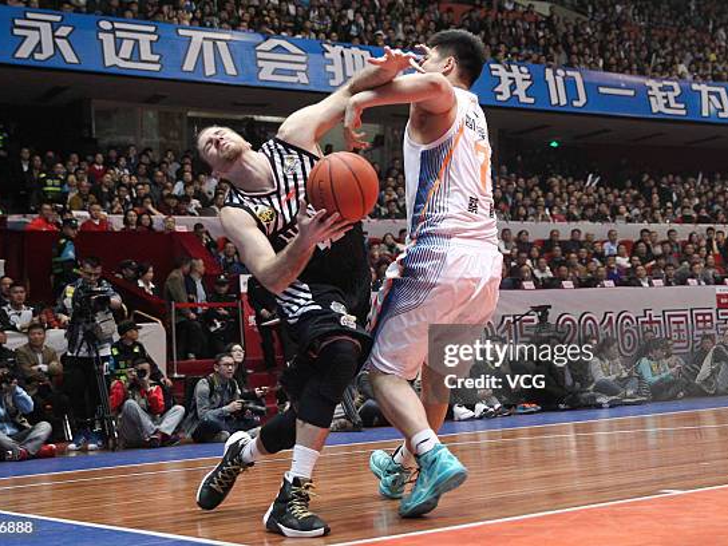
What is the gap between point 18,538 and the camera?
4.91m

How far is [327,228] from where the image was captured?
400 centimetres

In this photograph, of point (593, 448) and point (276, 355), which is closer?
point (593, 448)

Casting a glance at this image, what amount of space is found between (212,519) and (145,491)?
6.21 ft

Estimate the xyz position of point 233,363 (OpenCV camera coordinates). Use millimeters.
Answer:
(-1495, 1035, 12144)

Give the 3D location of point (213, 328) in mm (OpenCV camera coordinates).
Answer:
(-2010, 741, 14147)

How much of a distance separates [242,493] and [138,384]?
551cm

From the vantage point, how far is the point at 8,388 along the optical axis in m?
10.8

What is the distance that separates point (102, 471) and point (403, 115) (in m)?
19.7

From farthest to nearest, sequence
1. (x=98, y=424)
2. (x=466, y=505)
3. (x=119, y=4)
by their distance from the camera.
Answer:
(x=119, y=4) > (x=98, y=424) > (x=466, y=505)

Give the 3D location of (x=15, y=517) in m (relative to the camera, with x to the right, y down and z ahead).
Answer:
(-1.90, 1.33, 5.76)

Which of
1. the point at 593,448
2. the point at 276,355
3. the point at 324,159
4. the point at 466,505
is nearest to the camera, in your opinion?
the point at 324,159

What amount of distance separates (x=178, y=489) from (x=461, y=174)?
310cm

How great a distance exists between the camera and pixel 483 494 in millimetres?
5729

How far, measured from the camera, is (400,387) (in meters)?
5.03

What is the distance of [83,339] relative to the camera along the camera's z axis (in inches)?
463

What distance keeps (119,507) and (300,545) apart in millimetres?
2087

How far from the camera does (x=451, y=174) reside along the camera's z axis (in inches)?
203

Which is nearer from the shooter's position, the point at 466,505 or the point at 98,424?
the point at 466,505

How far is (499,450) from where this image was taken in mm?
8784

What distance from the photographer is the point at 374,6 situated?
82.0ft

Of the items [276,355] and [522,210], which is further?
[522,210]

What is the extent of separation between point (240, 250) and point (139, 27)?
1625 centimetres
